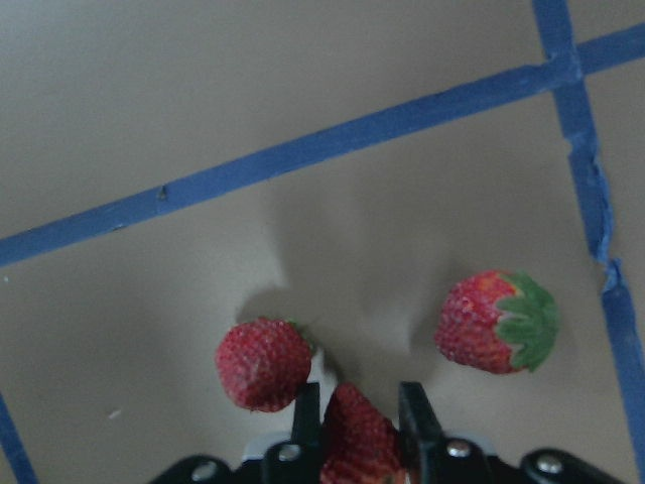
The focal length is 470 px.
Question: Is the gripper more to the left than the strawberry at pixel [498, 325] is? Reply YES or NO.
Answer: YES

